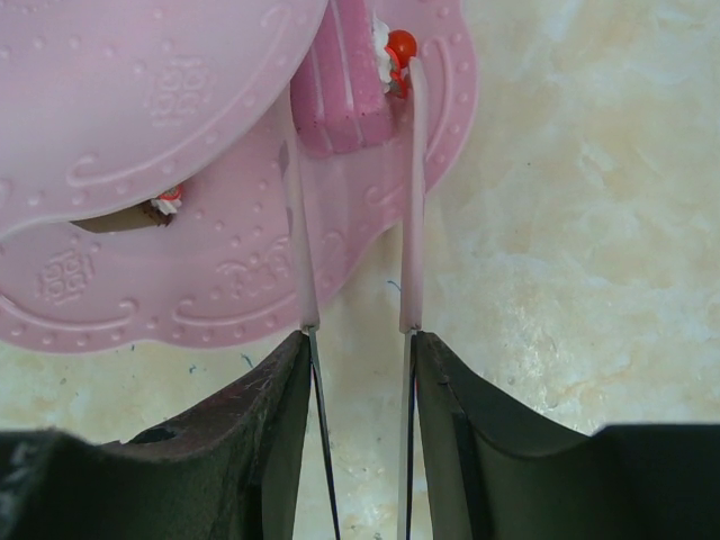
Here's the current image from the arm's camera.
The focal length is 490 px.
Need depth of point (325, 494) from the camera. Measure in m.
0.194
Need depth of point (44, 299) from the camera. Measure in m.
0.200
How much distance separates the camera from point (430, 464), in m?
0.113
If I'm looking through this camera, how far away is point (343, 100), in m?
0.166
